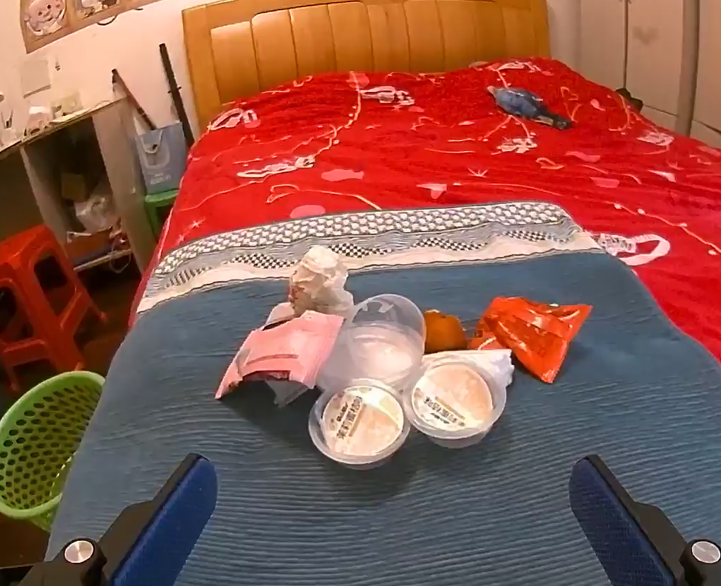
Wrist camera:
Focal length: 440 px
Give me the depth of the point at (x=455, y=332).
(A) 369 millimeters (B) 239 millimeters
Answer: (A) 369 millimeters
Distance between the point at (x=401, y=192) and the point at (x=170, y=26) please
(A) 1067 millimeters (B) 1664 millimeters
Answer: (B) 1664 millimeters
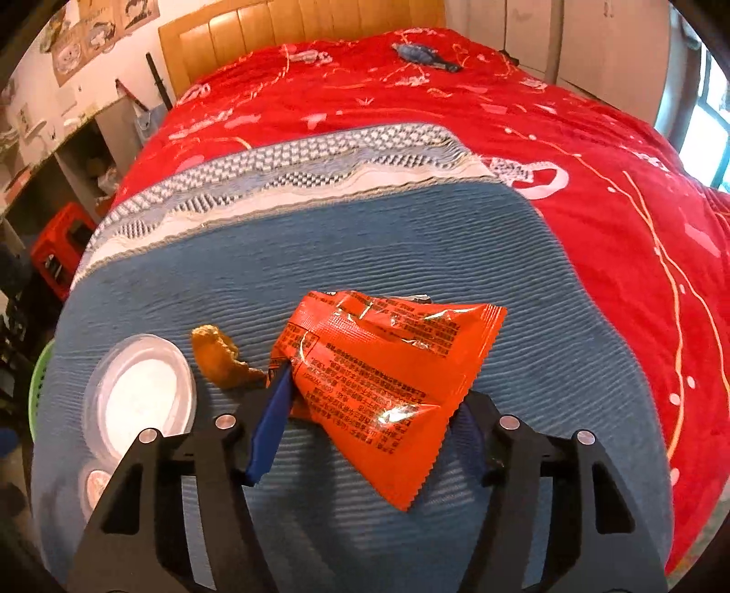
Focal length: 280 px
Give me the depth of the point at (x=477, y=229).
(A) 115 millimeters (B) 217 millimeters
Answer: (B) 217 millimeters
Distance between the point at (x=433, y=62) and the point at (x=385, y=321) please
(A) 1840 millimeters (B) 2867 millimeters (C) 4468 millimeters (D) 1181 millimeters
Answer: (D) 1181 millimeters
